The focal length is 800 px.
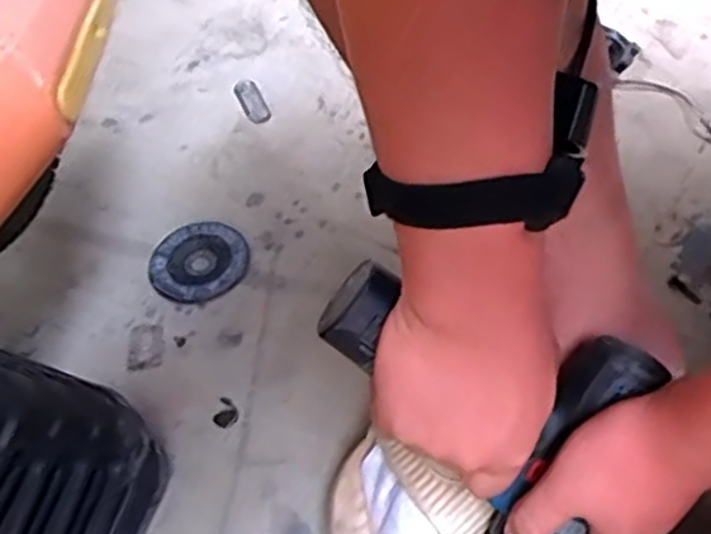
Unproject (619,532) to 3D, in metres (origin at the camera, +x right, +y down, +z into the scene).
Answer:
(0.138, 0.138, 0.414)

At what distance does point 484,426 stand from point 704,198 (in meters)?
0.450

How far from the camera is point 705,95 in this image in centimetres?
81.3

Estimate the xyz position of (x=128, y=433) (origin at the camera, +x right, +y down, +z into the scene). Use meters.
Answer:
(-0.145, 0.107, 0.520)

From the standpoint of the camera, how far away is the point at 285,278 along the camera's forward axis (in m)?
0.716

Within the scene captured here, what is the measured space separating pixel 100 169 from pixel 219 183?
133mm

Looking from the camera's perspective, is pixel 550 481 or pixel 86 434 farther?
pixel 86 434

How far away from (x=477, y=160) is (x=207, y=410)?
408 mm

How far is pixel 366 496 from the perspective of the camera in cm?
53.1

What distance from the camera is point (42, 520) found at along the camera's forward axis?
44.7 cm

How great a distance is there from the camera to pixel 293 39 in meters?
0.955

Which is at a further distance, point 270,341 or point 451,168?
point 270,341

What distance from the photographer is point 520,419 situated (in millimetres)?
385

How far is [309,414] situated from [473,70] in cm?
39.8

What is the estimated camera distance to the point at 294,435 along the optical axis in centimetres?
62.0

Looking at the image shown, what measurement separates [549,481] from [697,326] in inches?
11.98

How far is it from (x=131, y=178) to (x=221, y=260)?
167mm

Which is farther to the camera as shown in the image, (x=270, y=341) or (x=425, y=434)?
(x=270, y=341)

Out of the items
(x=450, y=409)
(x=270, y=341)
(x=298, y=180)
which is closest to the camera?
(x=450, y=409)

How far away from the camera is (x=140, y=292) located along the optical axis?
2.377 feet

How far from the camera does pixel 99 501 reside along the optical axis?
1.609 feet

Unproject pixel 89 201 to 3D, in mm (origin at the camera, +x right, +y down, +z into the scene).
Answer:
(-267, -66, 816)

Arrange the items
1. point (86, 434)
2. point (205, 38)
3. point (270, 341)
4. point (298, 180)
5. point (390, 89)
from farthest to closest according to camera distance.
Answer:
point (205, 38) → point (298, 180) → point (270, 341) → point (86, 434) → point (390, 89)
